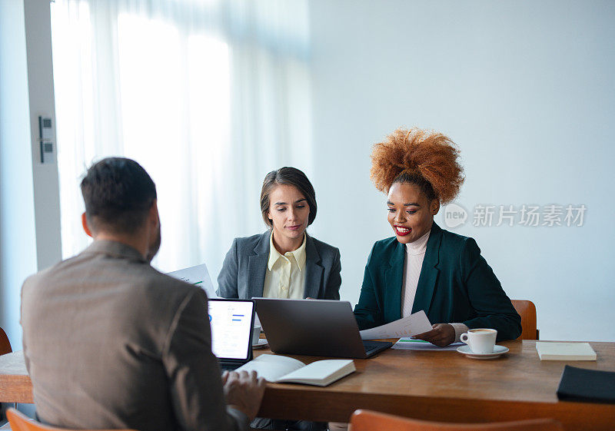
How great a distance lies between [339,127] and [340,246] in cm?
103

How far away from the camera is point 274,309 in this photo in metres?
2.03

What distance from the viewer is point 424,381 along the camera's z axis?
1.70 m

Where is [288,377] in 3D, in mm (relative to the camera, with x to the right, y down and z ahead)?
(-52, 448, 1730)

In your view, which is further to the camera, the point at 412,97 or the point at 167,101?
the point at 412,97

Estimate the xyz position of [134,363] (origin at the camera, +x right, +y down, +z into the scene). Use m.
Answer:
(-0.35, 0.30, 1.27)

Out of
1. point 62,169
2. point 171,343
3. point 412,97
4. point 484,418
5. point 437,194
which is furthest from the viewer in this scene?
point 412,97

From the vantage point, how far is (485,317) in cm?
228

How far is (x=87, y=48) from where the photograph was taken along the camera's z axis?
3709 millimetres

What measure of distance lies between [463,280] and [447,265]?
8 centimetres

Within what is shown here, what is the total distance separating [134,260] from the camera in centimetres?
138

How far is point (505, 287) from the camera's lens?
497 centimetres

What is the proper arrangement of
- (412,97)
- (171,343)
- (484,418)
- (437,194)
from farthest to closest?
(412,97) > (437,194) > (484,418) > (171,343)

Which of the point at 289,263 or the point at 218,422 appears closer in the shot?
the point at 218,422

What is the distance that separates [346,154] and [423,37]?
1149mm

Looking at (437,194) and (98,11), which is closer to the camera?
(437,194)

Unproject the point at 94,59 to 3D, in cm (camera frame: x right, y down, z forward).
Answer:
(-127, -93, 374)

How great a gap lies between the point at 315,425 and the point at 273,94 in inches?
134

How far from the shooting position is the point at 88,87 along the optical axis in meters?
3.73

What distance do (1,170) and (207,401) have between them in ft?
9.08

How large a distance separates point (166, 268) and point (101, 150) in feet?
3.13

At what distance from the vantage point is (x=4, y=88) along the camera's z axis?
3.50 m

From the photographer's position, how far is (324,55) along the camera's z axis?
5.43m
